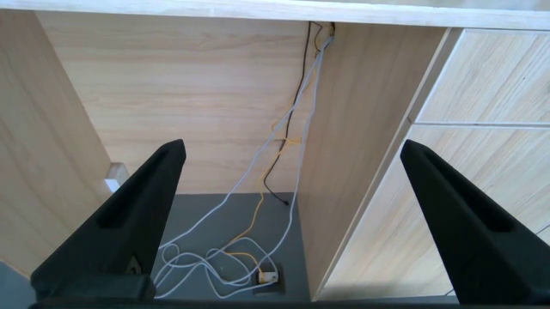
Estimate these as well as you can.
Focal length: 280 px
> Estimate how far from the lens the point at (406, 99) is. In meters, please. Digits only.
0.390
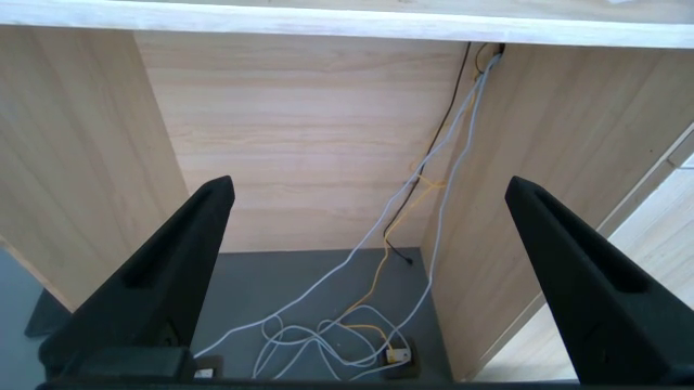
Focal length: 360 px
> Estimate how far from the lens the point at (154, 91) is. In meters, please. Digits only.
0.797
